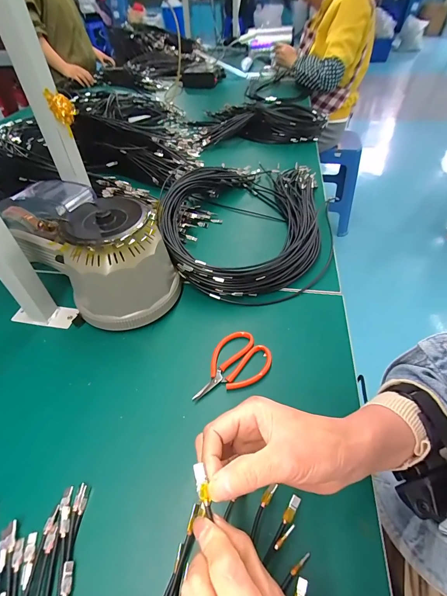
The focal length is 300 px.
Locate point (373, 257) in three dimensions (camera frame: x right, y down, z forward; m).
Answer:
(0.850, -0.231, 1.735)

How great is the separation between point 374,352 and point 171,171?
1.618 m

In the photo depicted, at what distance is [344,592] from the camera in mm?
258

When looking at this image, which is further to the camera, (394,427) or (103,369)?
(103,369)

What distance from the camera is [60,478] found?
32.2cm

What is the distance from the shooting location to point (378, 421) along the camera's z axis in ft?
0.824

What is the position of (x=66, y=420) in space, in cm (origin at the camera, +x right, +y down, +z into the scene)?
(-18.8, 14.7, 36.3)

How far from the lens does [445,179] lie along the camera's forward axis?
2244 millimetres

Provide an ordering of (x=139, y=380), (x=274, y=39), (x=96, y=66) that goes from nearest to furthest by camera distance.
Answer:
(x=139, y=380)
(x=96, y=66)
(x=274, y=39)

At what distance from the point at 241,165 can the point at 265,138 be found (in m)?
0.107

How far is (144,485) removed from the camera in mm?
320

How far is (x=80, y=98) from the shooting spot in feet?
3.735

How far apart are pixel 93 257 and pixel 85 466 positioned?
0.786 ft

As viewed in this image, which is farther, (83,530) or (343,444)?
(83,530)

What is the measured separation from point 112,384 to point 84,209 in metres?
0.240

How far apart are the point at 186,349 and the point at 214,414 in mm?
102

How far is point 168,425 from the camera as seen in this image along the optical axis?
35.6 centimetres

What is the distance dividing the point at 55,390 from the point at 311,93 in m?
1.517

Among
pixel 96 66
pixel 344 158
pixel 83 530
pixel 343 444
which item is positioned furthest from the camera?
pixel 96 66

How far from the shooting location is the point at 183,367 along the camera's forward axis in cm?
40.9

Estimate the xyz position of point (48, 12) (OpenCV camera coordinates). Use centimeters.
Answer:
(-80.3, -130.6, 137.2)

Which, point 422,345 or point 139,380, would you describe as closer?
point 422,345

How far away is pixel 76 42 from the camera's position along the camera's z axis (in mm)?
1495
